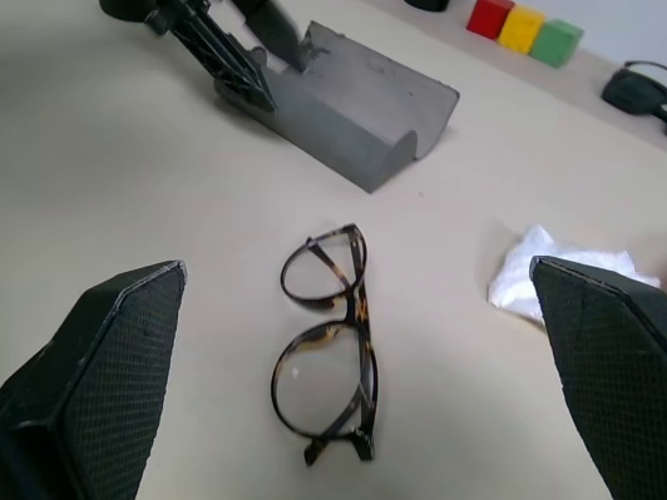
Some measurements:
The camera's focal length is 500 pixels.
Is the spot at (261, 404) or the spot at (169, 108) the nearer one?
spot at (261, 404)
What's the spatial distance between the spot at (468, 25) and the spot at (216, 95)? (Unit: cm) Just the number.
40.5
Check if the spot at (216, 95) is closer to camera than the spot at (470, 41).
Yep
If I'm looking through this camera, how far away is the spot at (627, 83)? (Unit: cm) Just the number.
55.4
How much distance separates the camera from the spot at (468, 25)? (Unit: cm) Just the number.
64.4
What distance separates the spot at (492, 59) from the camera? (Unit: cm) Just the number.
59.5
